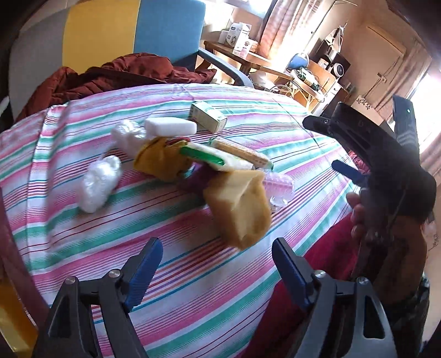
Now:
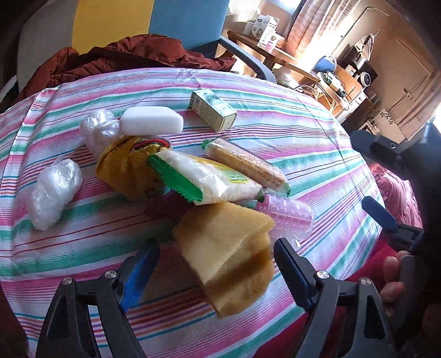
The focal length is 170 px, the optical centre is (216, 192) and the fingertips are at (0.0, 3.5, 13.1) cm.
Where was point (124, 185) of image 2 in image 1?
[161, 170]
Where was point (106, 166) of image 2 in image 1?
[144, 159]
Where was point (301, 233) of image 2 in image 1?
[286, 195]
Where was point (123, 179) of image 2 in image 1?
[161, 166]
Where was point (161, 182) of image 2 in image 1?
[190, 164]
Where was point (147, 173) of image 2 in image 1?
[180, 159]
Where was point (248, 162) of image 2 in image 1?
[241, 150]
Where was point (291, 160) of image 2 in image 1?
[272, 149]
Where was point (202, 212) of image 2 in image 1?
[220, 177]
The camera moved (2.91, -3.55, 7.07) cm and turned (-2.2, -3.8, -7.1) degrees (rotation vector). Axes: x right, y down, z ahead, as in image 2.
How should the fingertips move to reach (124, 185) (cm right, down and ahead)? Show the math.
In image 1: (161, 170)
Lens distortion: too large to triangulate
Depth ≈ 12.8 cm
Right of the camera ≈ -7.7 cm
Down from the camera ≈ -0.6 cm
From the fingertips = (right, down, depth) − fingertips = (-7.7, -0.6, 12.8) − (0.0, 3.5, 13.1) = (-7.7, -4.1, -0.3) cm
Between the fingers? no
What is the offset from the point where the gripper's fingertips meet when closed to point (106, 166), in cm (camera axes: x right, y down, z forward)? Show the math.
In image 1: (144, 159)
Lens distortion: too large to triangulate
Depth ≈ 12.9 cm
Right of the camera ≈ -10.0 cm
Down from the camera ≈ -2.3 cm
From the fingertips = (right, down, depth) − fingertips = (-10.0, -2.3, 12.9) − (0.0, 3.5, 13.1) = (-10.0, -5.8, -0.2) cm
Between the fingers? no
